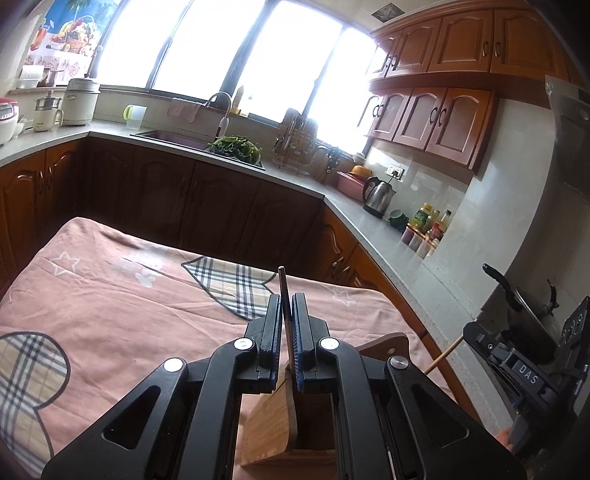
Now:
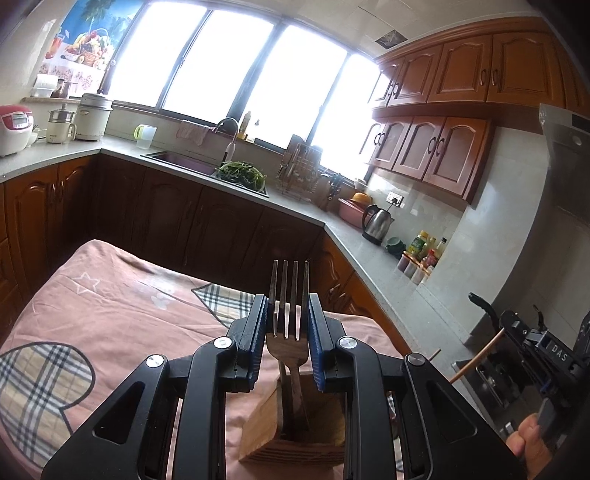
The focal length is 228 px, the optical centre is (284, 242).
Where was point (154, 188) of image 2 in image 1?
[145, 167]
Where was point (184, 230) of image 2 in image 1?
[178, 208]
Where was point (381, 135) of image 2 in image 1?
[379, 107]
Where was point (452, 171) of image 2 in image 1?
[456, 141]
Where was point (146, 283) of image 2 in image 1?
[130, 259]
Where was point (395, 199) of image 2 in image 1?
[395, 172]
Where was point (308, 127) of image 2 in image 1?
[303, 101]
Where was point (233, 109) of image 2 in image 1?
[225, 84]
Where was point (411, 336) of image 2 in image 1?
[424, 311]
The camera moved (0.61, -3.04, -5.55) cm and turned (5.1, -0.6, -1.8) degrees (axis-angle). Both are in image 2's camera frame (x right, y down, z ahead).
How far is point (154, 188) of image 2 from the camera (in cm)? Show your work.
In image 1: (145, 167)
Lens distortion: too large to triangulate
Depth: about 107.8 cm
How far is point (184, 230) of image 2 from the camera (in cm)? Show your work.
In image 1: (178, 208)
Lens distortion: too large to triangulate
Depth: about 121.0 cm
